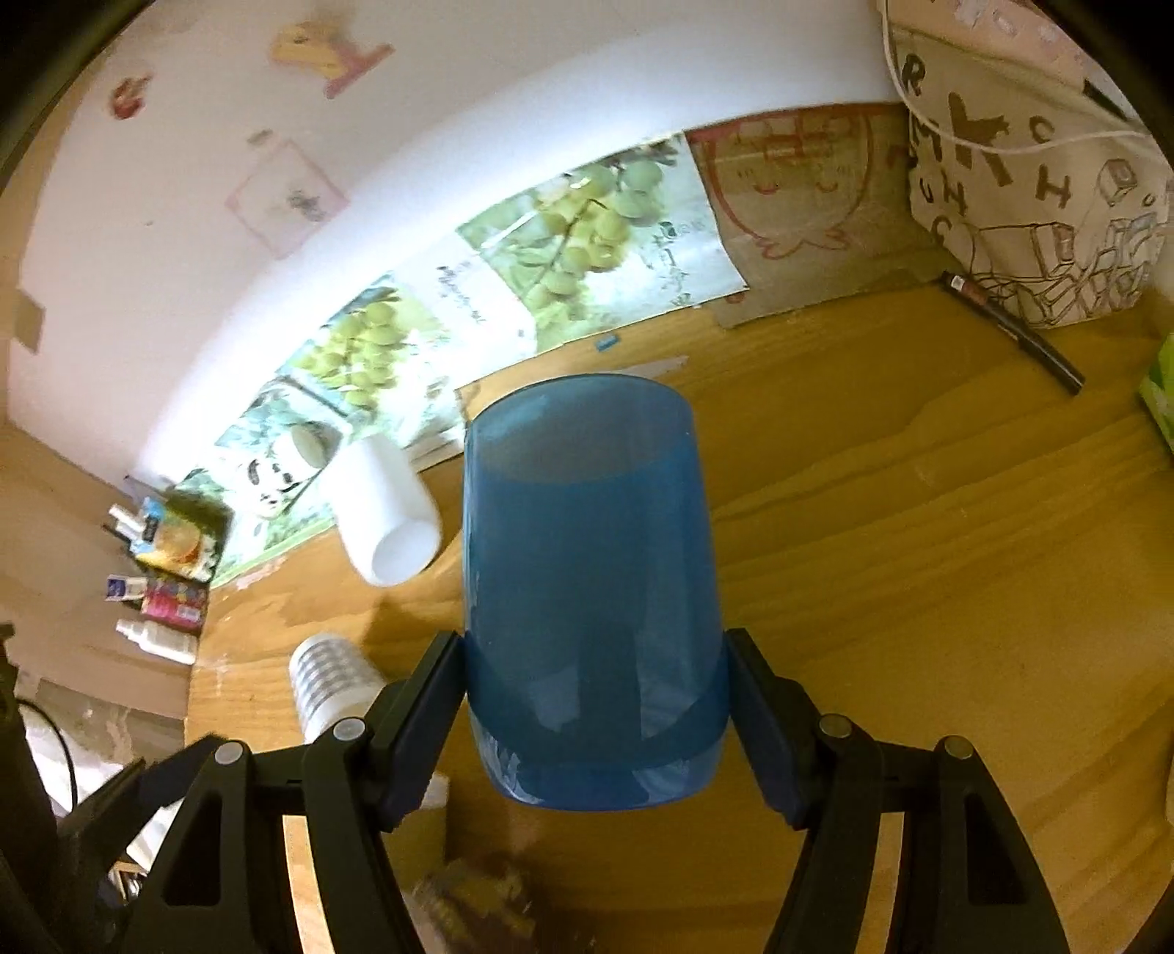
The distance between the lens and the blue plastic cup at (593,617) is 9.1 cm.
The width across the blue plastic cup at (593,617) works out to 5.9 cm.
The camera is separated from the white cup at (385,511) by 24.2 cm.
